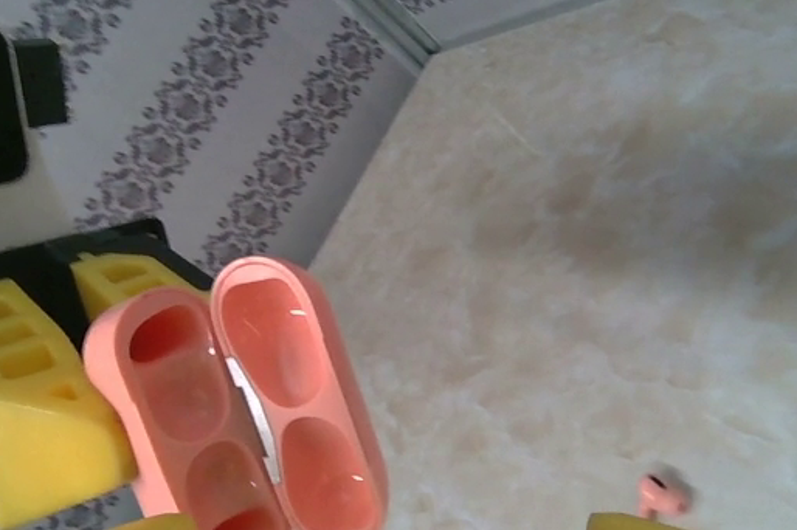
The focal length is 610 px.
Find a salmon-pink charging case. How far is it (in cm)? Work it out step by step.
Position in the image: (230, 388)
Edge pixels: (138, 461), (357, 384)
Size in pixels = sqrt((357 - 138)^2 + (461 - 384)^2) = 232 px
True size: about 4.3 cm
Depth = focal length * true size / size in pixels = 610 * 4.3 / 232 = 11.3 cm
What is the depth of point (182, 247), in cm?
72.0
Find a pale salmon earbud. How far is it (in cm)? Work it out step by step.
Position in the image: (669, 499)
Edge pixels: (641, 496), (689, 496)
Size in pixels = 689 - 641 = 48 px
True size: about 2.1 cm
Depth = focal length * true size / size in pixels = 610 * 2.1 / 48 = 26.7 cm
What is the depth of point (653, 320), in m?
0.34
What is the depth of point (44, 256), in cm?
17.1
